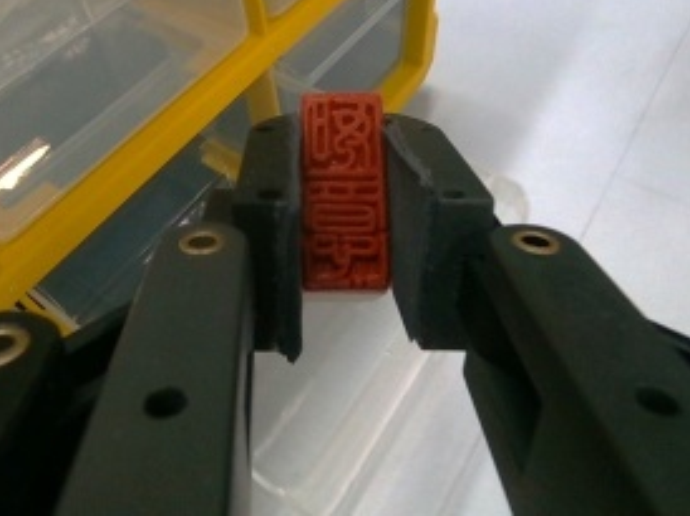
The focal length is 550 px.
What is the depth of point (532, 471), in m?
0.066
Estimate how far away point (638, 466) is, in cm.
4.7
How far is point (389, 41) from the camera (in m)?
0.302
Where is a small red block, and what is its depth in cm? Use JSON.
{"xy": [343, 190], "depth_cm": 10.8}
